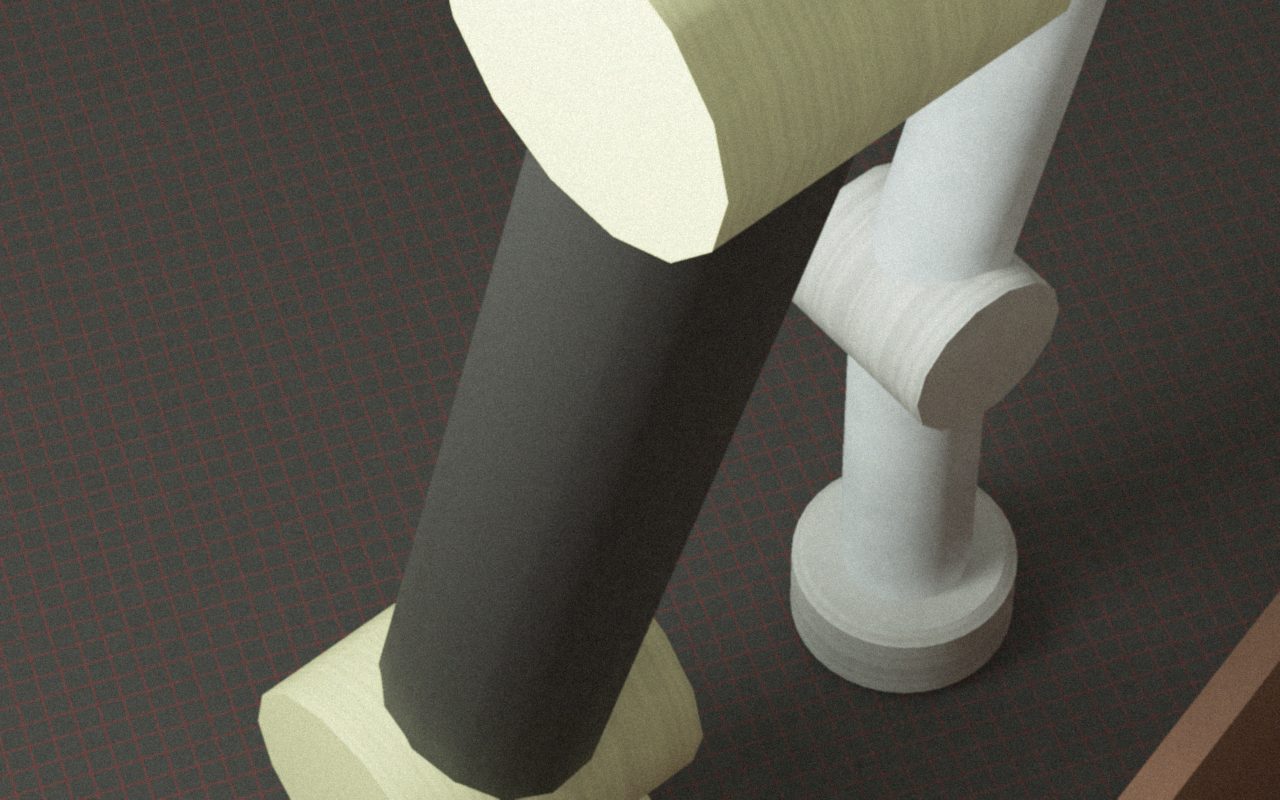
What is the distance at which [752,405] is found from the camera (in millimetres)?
1497

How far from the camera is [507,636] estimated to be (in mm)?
1119

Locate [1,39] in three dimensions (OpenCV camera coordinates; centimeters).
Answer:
(-23.9, -13.5, 160.2)

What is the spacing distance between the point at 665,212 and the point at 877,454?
500mm

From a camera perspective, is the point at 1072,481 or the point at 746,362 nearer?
the point at 746,362

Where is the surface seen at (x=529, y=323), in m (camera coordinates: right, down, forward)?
(-0.025, -0.018, 0.981)

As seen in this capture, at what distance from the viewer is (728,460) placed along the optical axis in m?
1.48

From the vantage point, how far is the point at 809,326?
1517 millimetres

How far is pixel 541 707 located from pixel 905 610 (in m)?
0.27

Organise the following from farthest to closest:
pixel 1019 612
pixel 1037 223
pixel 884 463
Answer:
1. pixel 1037 223
2. pixel 1019 612
3. pixel 884 463

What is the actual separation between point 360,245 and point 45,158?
4.89 inches

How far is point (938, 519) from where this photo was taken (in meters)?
1.37

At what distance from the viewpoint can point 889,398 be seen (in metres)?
1.32

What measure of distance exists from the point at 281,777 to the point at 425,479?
212 millimetres

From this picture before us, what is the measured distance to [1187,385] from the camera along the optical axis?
150.0 cm

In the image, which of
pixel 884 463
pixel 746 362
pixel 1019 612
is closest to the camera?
pixel 746 362

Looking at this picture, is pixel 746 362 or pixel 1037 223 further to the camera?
pixel 1037 223

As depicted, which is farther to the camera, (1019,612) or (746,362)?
(1019,612)

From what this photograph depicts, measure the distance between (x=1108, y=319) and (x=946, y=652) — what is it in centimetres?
17.1

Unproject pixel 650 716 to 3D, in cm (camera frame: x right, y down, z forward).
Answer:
(0.3, 9.2, 125.1)

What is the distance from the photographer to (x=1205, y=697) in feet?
3.81

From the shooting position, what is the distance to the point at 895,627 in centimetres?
139.9

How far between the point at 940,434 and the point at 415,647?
23.0cm
